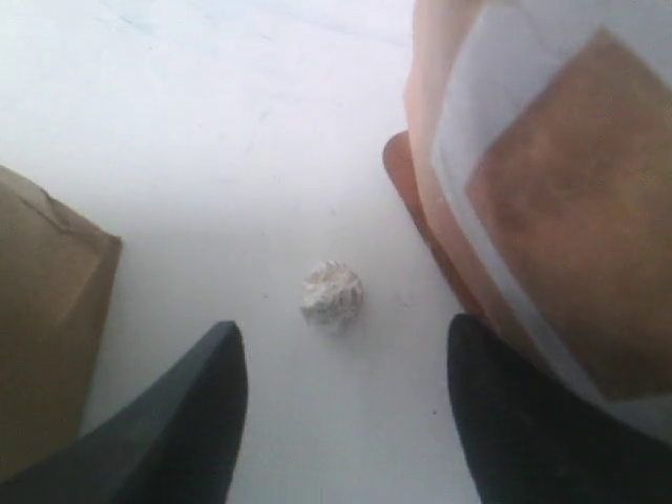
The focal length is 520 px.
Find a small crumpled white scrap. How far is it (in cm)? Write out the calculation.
Position in the image: (332, 294)
Edges: (321, 329), (342, 264)
Size in the image = √((342 − 321)² + (329 − 264)²) = 68 px
True size ≈ 2.0 cm
Distance from the camera = focal length × true size / size in the image = 520 × 2.0 / 68 = 15.3 cm
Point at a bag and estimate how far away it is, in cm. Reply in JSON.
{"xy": [41, 315], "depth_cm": 14.1}
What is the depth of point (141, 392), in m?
0.147
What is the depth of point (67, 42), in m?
0.195
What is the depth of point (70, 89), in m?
0.187
